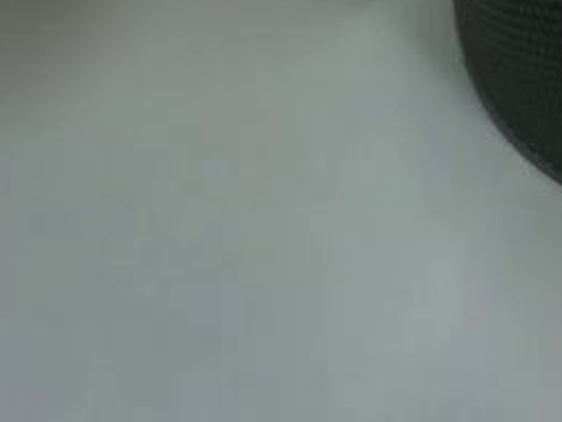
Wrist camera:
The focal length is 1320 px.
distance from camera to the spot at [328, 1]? About 223 millimeters
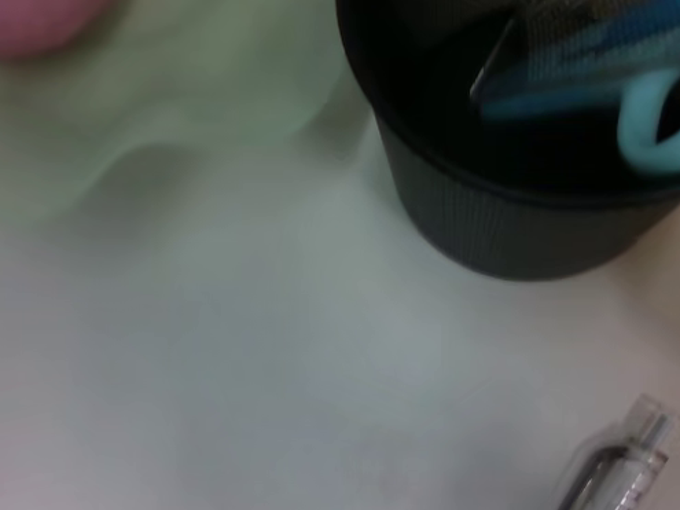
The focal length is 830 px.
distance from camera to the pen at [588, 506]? About 217 millimeters
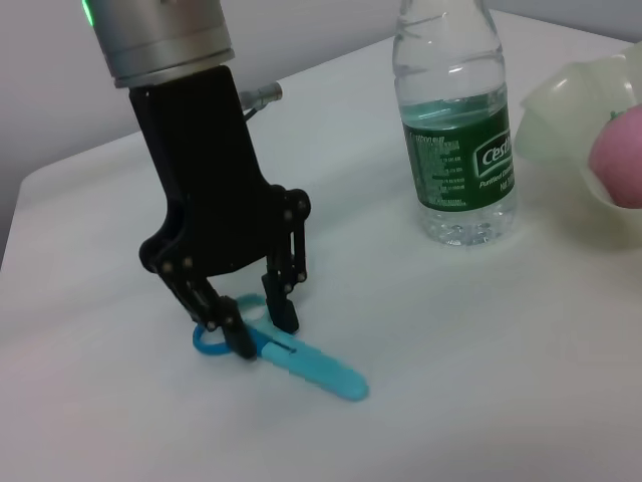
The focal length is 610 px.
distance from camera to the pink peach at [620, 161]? About 334 millimeters
